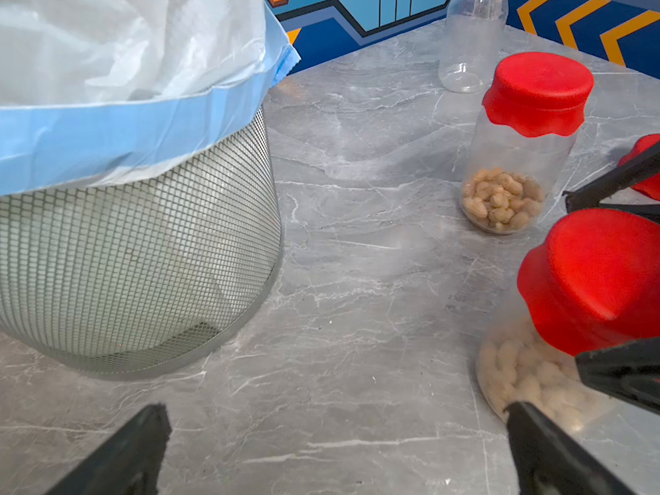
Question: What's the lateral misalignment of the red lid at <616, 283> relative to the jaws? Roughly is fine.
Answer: 5 inches to the right

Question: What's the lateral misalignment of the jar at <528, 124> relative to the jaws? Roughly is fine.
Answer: 5 inches to the right

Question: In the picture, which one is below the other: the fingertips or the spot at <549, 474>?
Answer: the spot at <549, 474>

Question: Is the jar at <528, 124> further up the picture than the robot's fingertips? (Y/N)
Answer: Y

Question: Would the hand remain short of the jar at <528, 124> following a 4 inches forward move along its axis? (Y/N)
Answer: Y

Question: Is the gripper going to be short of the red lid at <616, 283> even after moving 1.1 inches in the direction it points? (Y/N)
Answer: Y

